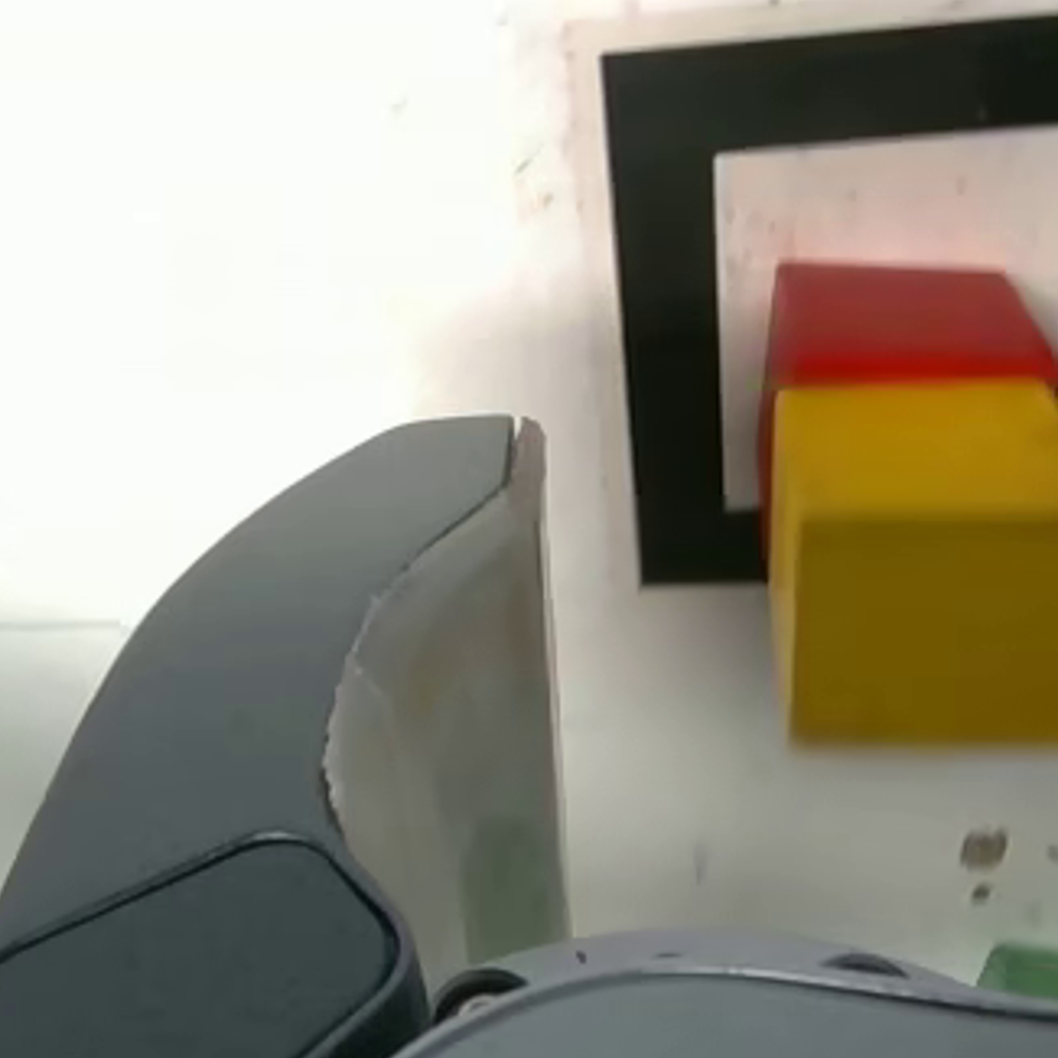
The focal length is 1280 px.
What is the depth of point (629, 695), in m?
0.280
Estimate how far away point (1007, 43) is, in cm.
20.4
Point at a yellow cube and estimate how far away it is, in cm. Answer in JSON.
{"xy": [945, 515], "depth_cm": 16.3}
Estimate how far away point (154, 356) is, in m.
0.247
